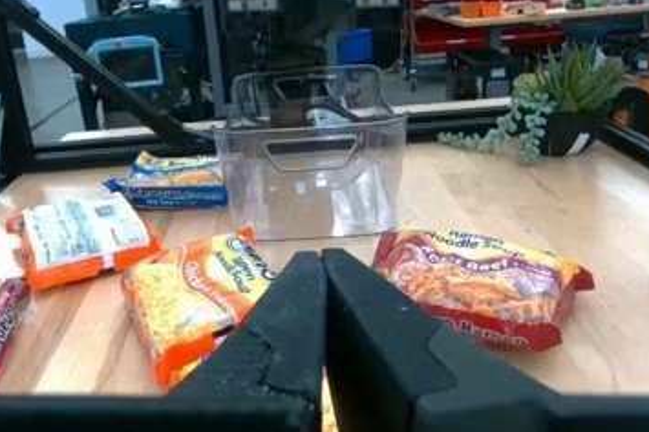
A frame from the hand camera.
In the gripper's forward direction, the gap from the tips to the orange noodle packet at [192, 288] measures 24.8 centimeters.
To face the orange noodle packet at [192, 288] head-on, the arm should shift in its camera frame down.
Relative to the jaws, the side-to-side position of the orange noodle packet at [192, 288] is 5.5 centimeters to the left.
